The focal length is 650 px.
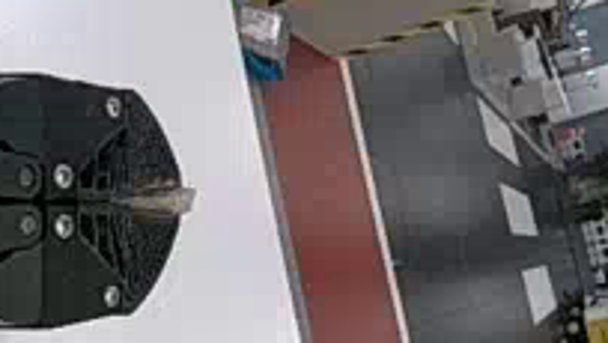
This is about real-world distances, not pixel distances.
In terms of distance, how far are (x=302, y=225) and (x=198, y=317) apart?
198.4 centimetres

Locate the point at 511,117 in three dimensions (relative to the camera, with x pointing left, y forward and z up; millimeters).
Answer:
(-2665, 8071, 690)

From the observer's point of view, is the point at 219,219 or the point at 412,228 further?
the point at 412,228

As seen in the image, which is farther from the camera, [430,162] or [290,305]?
[430,162]

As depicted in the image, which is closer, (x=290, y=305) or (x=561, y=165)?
(x=290, y=305)

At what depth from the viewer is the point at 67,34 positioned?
1.320 ft

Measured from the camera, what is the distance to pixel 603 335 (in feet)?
25.221

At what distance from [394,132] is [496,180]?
9.826 feet

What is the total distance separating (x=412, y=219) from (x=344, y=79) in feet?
2.933

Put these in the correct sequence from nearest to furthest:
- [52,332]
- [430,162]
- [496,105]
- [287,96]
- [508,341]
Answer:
[52,332], [287,96], [430,162], [508,341], [496,105]

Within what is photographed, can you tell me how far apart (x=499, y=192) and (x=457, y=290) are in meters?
2.582

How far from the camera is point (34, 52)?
37.9 cm

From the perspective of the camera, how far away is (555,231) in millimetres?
9869

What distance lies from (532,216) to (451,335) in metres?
4.714

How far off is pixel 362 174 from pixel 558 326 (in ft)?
17.747

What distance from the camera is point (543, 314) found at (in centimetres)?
672.5

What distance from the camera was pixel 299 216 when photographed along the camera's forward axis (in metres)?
2.390

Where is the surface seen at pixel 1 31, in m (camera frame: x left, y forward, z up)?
(0.155, 0.363, 0.072)

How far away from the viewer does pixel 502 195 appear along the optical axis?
636.8cm

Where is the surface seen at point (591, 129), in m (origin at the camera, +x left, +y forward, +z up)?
(-5.578, 11.960, 0.818)

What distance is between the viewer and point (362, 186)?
3062 millimetres

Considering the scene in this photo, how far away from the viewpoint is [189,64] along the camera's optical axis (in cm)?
49.6

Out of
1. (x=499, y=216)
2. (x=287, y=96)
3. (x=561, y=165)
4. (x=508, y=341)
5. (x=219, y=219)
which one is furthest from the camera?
(x=561, y=165)
